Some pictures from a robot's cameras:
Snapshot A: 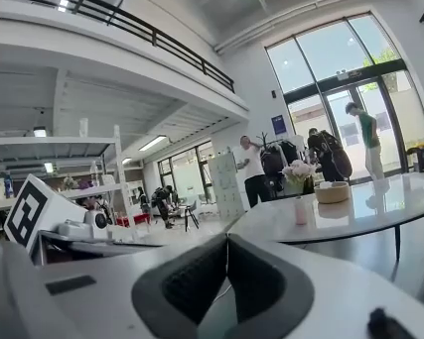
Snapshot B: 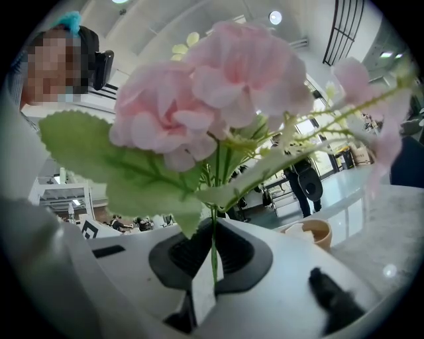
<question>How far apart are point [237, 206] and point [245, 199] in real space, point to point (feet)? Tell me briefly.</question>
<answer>Straight line: 1.3 feet.</answer>
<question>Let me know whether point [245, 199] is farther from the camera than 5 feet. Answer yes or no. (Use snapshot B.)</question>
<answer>Yes.</answer>
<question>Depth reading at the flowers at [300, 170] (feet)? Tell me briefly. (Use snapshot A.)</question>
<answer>It's about 1.9 feet away.</answer>
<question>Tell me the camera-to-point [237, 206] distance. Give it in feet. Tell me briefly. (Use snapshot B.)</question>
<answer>I'd estimate 8.1 feet.</answer>
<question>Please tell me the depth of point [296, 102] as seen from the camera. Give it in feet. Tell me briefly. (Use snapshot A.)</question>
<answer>Approximately 11.3 feet.</answer>
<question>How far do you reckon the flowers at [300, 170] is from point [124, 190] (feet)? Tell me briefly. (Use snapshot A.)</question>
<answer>That's roughly 4.5 feet.</answer>
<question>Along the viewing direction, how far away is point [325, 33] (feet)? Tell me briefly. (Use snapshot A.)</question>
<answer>Roughly 8.4 feet.</answer>
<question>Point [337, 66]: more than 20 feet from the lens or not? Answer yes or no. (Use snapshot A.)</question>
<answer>No.</answer>
